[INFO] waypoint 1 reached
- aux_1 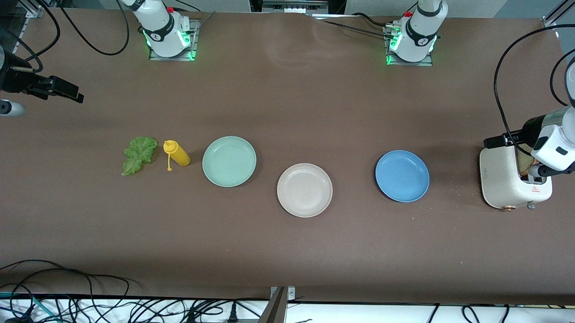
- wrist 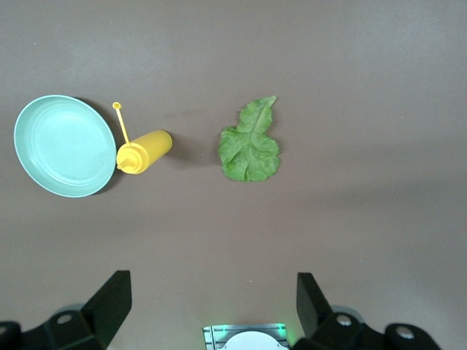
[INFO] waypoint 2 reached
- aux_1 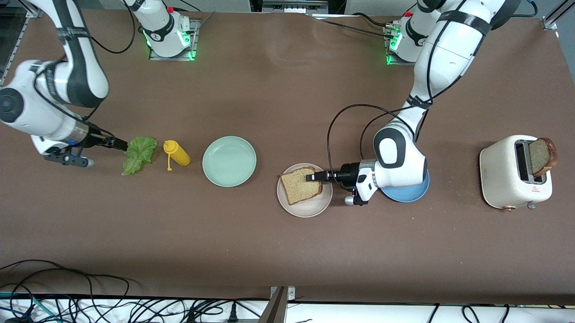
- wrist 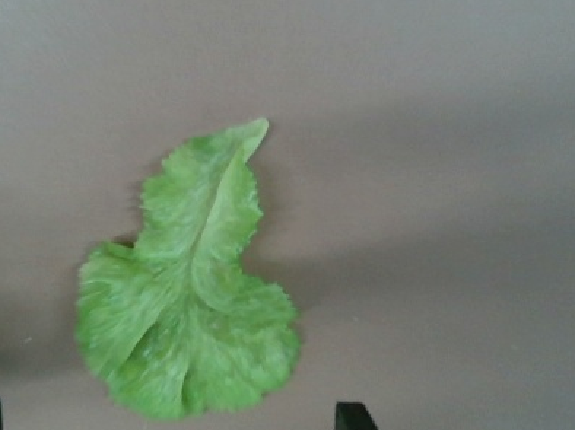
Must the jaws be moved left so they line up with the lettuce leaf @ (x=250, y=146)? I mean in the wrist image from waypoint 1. no
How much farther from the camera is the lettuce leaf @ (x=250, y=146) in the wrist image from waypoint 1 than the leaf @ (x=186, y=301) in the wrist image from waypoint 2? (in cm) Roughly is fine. 24 centimetres
